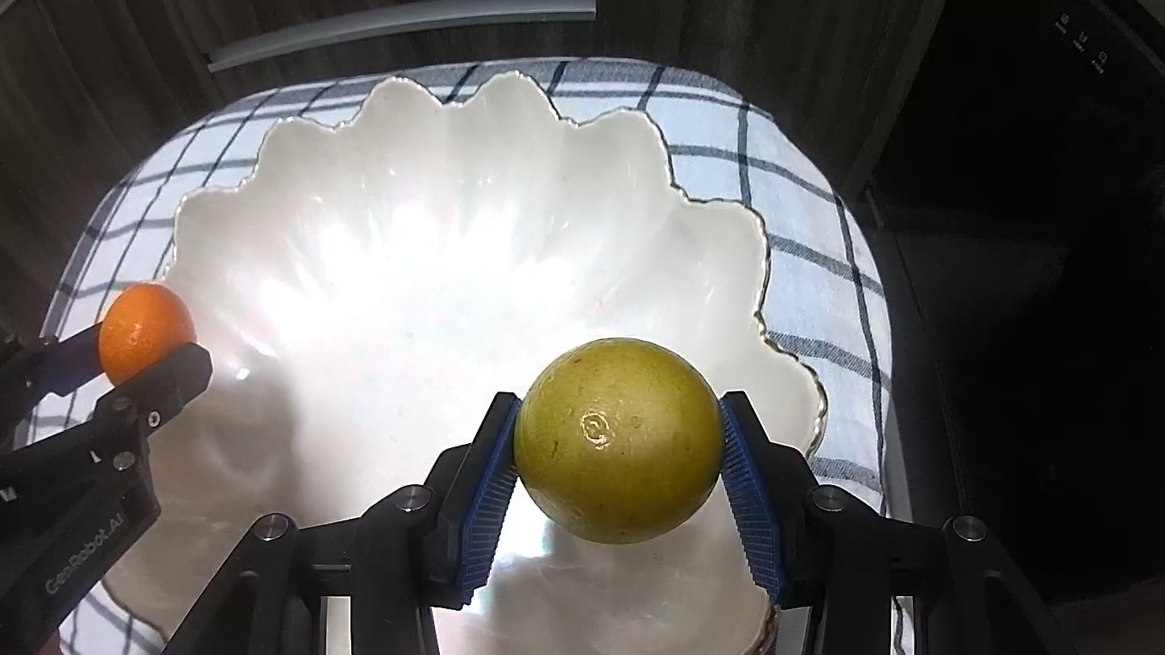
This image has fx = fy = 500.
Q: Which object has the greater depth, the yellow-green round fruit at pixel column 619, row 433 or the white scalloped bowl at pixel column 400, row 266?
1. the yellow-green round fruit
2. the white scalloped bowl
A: 2
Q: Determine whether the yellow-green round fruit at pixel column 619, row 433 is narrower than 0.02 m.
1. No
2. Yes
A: 1
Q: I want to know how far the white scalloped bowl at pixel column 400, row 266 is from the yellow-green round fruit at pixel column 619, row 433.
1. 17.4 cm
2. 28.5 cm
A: 1
